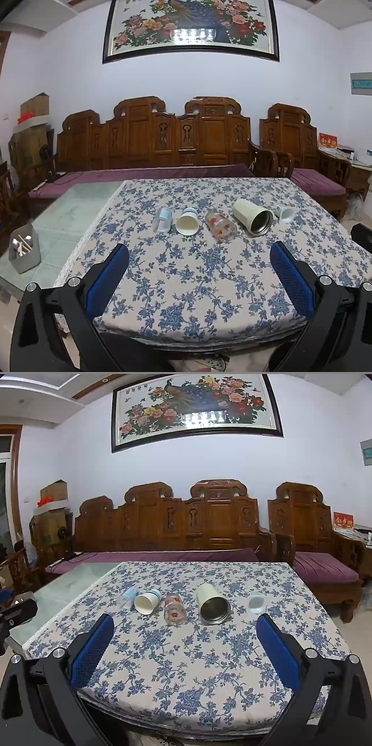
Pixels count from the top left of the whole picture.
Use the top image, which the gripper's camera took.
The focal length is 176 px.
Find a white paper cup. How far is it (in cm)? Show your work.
Location: (188, 221)
Edge pixels: (178, 217), (199, 227)
Apparent size = √((199 − 178)² + (227 − 217)²) = 23 px
Physical size ≈ 6.7 cm
Depth = focal length × physical size ÷ apparent size = 176 × 6.7 ÷ 23 = 51.3 cm
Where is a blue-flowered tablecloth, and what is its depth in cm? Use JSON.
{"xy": [200, 274], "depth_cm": 39.5}
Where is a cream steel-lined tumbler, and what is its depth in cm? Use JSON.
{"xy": [253, 216], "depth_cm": 49.5}
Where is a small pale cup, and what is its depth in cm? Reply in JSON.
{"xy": [286, 214], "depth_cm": 57.7}
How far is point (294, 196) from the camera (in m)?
0.781
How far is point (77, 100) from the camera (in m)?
1.365
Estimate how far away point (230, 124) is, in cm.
152.7
